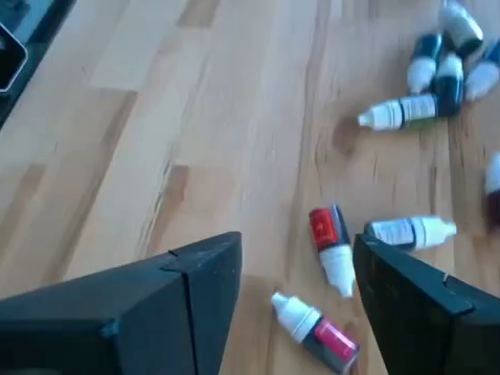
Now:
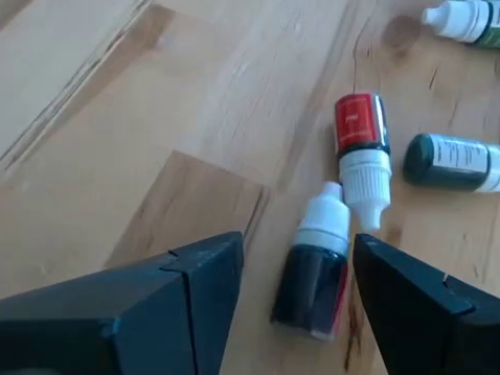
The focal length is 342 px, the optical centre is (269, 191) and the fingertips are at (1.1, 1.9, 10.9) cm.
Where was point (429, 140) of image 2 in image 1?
[372, 229]
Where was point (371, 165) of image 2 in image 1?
[339, 258]
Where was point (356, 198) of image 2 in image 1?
[334, 281]
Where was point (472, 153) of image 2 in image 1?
[401, 230]
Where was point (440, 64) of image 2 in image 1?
[379, 150]
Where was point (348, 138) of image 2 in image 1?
[321, 241]
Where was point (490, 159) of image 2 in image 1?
[414, 230]
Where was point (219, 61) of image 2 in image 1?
[226, 196]
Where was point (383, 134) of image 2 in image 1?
[342, 233]
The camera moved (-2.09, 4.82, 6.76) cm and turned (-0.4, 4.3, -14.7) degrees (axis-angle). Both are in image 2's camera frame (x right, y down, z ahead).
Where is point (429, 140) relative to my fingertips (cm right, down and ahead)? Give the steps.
Match in image 1: (372, 229)
Lens distortion: small
Corrected for the turn = (372, 229) rotated by (0.4, -4.3, 14.7) degrees = (332, 247)
Disparity in y = 247 - 140 = 107 px
Pixels from centre = 247 - 191 = 56 px
Depth = (focal length * move down - pixels from centre * move ahead) / disparity = (342 * 4.82 - 56 * 6.76) / 107 = (1648.44 - 378.56) / 107 = 1269.88 / 107 = 11.9 cm
Right of the camera = (x - centre x) * depth / focal length = (429 - 269) * 11.9 / 342 = 5.6 cm
Down from the camera = (y - centre y) * depth / focal length = (140 - 191) * 11.9 / 342 = -1.8 cm
Offset = (right, down, depth) - fingertips = (5.6, -1.8, 11.9) - (1.1, 1.9, 10.9) = (4.5, -3.7, 1.0) cm
If I closed now, would that point be between the fingertips? no
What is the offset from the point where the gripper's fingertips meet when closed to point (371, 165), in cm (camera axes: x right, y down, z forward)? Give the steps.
Match in image 1: (339, 258)
Lens distortion: small
Corrected for the turn = (339, 258) rotated by (0.4, -4.3, 14.7) degrees = (294, 267)
Disparity in y = 267 - 165 = 102 px
Pixels from centre = 267 - 191 = 76 px
Depth = (focal length * move down - pixels from centre * move ahead) / disparity = (342 * 4.82 - 76 * 6.76) / 102 = (1648.44 - 513.76) / 102 = 1134.68 / 102 = 11.1 cm
Right of the camera = (x - centre x) * depth / focal length = (371 - 269) * 11.1 / 342 = 3.3 cm
Down from the camera = (y - centre y) * depth / focal length = (165 - 191) * 11.1 / 342 = -0.8 cm
Offset = (right, down, depth) - fingertips = (3.3, -0.8, 11.1) - (1.1, 1.9, 10.9) = (2.2, -2.7, 0.2) cm
If I closed now, would that point be between the fingertips? no
